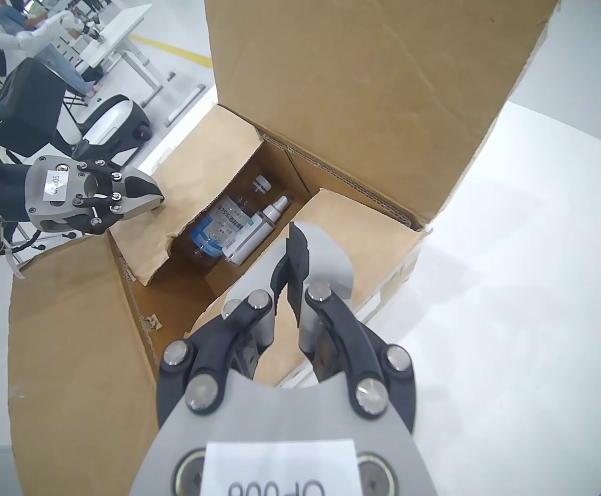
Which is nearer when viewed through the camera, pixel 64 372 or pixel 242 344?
pixel 242 344

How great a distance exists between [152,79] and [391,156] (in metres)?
2.897

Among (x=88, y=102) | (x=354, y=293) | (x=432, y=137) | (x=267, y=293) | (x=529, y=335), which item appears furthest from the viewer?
(x=88, y=102)

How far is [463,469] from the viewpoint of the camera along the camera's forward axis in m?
0.197

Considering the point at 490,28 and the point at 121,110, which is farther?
the point at 121,110

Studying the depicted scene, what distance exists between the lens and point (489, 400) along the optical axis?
21.0cm

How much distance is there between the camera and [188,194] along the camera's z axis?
0.269 metres

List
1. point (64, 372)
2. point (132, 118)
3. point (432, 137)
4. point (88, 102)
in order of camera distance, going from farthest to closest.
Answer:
point (88, 102) > point (132, 118) > point (64, 372) > point (432, 137)

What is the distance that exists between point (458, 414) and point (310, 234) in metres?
0.270

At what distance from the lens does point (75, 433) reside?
0.153m

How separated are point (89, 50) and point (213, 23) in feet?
7.807

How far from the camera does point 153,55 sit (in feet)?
8.402

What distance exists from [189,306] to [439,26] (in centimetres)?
34.5

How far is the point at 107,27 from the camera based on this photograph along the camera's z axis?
163.7 cm

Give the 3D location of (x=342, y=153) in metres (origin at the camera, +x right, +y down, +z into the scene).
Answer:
(0.038, -0.067, 0.176)

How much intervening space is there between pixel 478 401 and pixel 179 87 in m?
2.717

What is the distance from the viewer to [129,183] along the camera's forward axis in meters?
0.248

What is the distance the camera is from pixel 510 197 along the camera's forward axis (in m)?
0.262

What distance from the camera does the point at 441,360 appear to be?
239mm

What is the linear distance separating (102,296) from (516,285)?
0.454m

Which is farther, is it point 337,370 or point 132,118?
point 132,118

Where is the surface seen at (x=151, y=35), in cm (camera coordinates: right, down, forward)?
(-194.4, -277.1, 285.0)

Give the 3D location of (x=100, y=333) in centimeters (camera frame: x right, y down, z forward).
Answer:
(-18.7, 9.2, 20.7)
